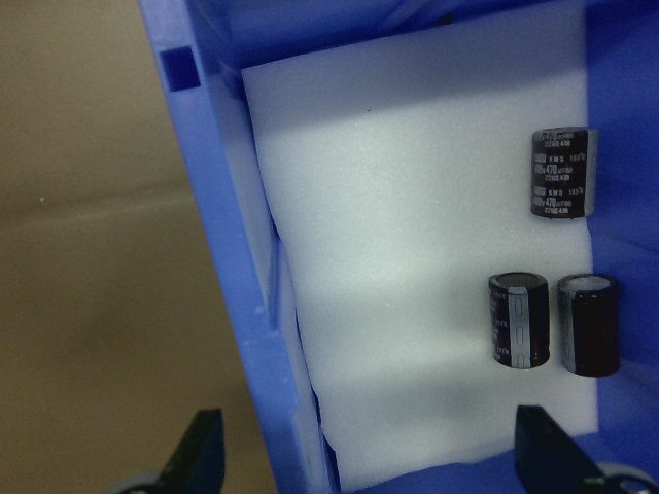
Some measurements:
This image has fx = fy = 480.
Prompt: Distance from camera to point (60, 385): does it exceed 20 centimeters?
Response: Yes

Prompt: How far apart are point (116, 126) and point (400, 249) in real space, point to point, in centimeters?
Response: They're about 16.7 centimeters apart.

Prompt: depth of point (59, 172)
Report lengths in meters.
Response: Looks like 0.258 meters.

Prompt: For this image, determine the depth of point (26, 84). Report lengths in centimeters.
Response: 24.5 centimeters, roughly.

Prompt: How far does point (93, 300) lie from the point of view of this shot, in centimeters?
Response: Depth: 27.8 centimeters.

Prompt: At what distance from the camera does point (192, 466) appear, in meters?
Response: I'd estimate 0.114 meters.

